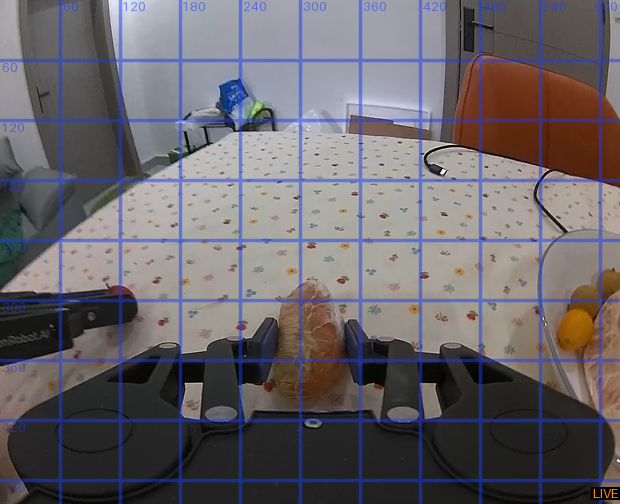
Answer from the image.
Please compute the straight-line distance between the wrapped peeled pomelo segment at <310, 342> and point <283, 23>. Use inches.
73 inches

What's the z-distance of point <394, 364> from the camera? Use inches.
3 inches

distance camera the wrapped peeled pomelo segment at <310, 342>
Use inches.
5 inches

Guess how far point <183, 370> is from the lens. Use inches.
3 inches

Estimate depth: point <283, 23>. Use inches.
55 inches

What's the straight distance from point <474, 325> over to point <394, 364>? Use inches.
5 inches

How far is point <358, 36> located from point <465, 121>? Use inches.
50 inches

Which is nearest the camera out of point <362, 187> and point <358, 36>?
point <362, 187>

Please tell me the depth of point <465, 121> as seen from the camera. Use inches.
16 inches

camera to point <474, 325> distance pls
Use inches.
6 inches

